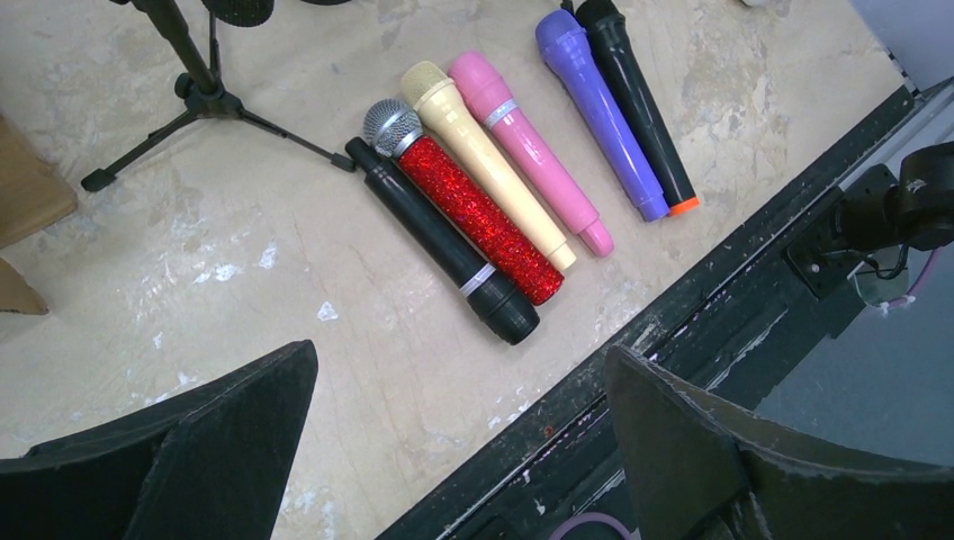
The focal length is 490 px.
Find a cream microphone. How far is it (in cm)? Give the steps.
Location: (429, 89)
Edge pixels: (412, 69), (569, 265)
Span in the image = √((569 − 412)² + (265 − 69)²) = 251 px
Actual span ≈ 23.0 cm
Distance from the camera = focal length × actual span / span in the image = 490 × 23.0 / 251 = 44.9 cm
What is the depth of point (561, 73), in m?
0.492
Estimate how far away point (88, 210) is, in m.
0.395
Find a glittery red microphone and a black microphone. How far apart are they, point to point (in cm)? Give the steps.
Glittery red microphone: at (395, 137), depth ≈ 42.0 cm
Black microphone: at (498, 303), depth ≈ 42.0 cm
Offset in the image plane ≈ 16.9 cm
Depth offset = 42.0 − 42.0 = 0.0 cm
Total distance = √(offset in the image plane² + depth offset²) = √(16.9² + 0.0²) = 16.9 cm
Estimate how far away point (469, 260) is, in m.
0.425
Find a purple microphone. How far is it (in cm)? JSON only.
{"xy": [561, 34], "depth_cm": 47.5}
